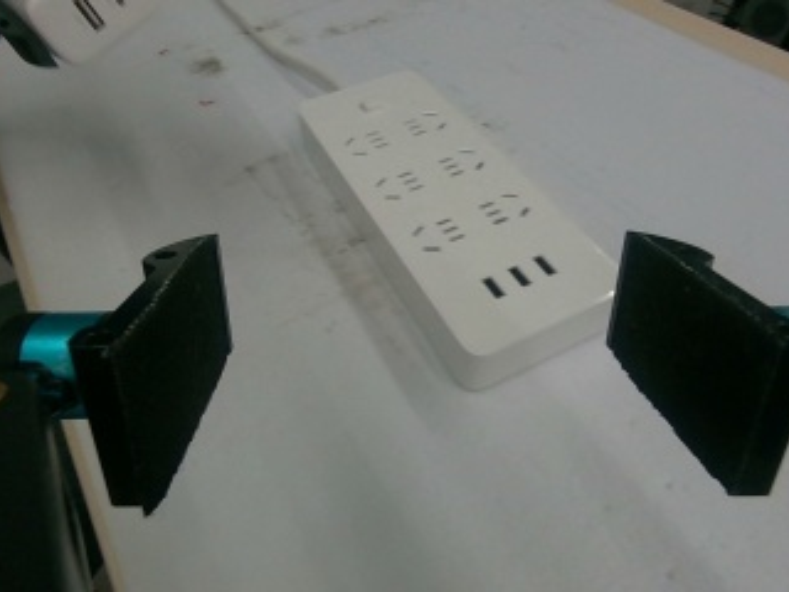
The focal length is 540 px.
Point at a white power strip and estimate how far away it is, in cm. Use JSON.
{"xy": [499, 272], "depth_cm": 24.5}
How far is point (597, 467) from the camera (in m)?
0.216
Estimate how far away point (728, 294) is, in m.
0.081
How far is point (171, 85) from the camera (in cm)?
42.0
